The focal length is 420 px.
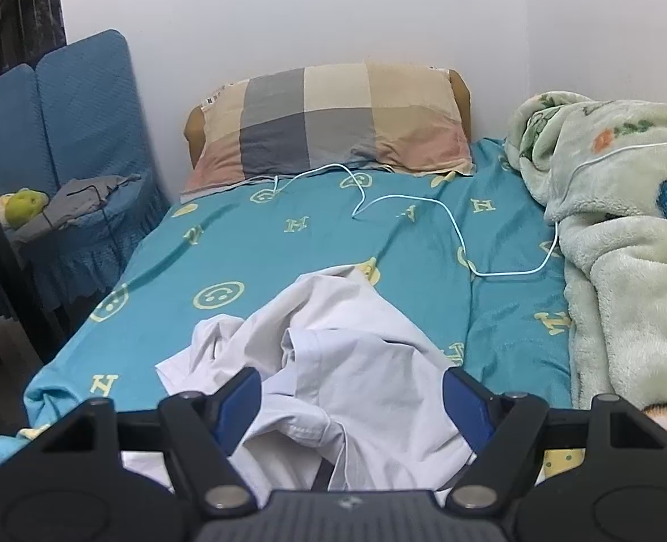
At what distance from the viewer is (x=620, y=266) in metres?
0.295

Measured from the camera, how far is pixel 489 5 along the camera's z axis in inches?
42.67

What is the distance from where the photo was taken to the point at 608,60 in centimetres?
77.2

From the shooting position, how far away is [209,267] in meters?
0.660

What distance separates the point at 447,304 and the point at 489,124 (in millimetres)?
1002

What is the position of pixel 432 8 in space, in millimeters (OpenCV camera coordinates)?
(298, -815, 1096)

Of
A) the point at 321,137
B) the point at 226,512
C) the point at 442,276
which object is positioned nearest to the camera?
the point at 226,512

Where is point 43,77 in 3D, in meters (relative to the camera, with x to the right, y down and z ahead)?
(-0.998, -0.660, 1.079)

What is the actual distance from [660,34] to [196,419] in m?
0.987

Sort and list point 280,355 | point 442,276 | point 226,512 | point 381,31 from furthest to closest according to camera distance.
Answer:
point 381,31 → point 442,276 → point 280,355 → point 226,512

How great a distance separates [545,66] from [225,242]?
1.105 meters

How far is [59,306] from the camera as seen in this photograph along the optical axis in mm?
1058

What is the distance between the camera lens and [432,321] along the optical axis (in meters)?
0.484

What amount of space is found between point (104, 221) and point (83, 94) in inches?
21.50

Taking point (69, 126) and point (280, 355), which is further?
point (69, 126)

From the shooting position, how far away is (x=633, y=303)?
0.887ft

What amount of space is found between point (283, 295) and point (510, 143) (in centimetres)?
67.9

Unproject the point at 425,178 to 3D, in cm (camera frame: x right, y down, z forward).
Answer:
(19.7, -20.0, 88.1)

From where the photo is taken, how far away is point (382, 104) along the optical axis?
3.346 feet

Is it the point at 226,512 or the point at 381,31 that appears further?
the point at 381,31

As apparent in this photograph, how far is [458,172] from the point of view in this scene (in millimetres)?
895

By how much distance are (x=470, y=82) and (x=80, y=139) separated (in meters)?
1.306
